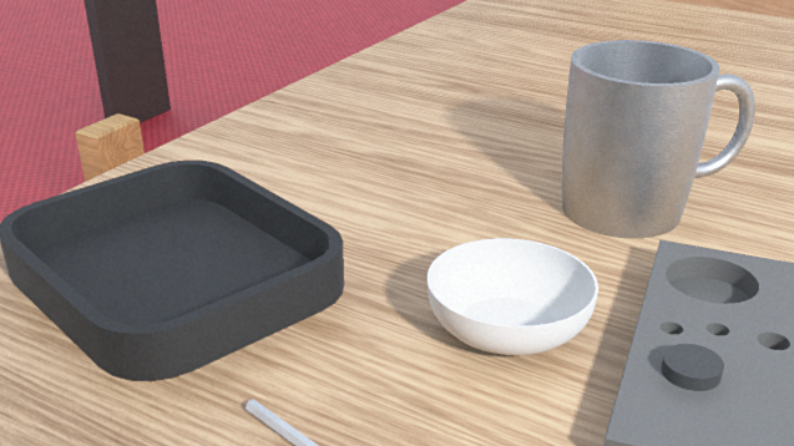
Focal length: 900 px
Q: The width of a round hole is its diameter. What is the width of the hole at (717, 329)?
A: 1.2 centimetres
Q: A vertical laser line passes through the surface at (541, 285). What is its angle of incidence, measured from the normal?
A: 45°
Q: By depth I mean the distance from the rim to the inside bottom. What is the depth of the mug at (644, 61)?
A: 9.9 centimetres
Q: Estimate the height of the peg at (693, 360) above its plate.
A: 0.7 centimetres
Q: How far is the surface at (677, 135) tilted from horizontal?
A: 89°
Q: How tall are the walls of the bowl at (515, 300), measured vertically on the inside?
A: 2.9 centimetres
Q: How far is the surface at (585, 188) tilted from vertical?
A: 5°
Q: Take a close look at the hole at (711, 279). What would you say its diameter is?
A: 5.0 centimetres
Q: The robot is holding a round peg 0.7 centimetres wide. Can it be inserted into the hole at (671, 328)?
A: yes
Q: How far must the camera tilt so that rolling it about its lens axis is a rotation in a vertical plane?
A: 28°
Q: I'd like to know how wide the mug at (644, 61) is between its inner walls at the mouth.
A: 8.1 centimetres
